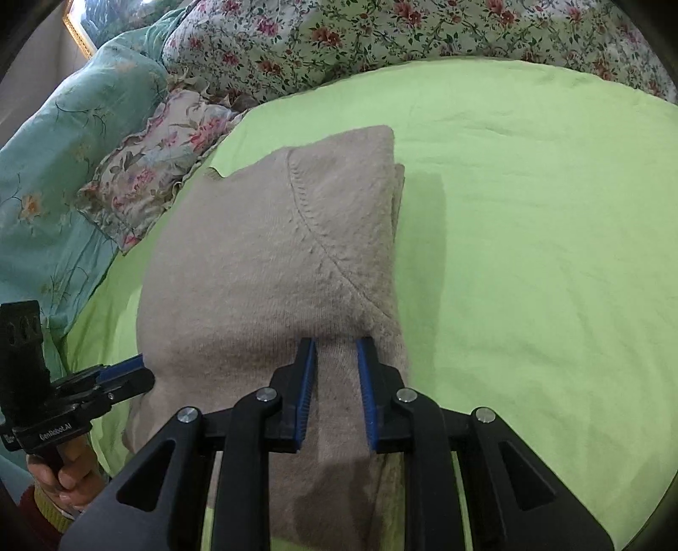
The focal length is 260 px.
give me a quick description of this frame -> A folded beige knit garment lies on a light green sheet, with floral fabrics behind it, black gripper jaws in front and a hand holding another black gripper at the left.
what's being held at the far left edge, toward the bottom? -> It's a black hand-held gripper with a blue strip on its jaw.
Estimate the distance from the camera to the green sheet at (530, 211). -> 0.140 m.
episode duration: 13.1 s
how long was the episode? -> 13.1 s
Estimate the distance from the camera to point (454, 407). -> 0.109 m.
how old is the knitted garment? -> The photo doesn't show how old it is.
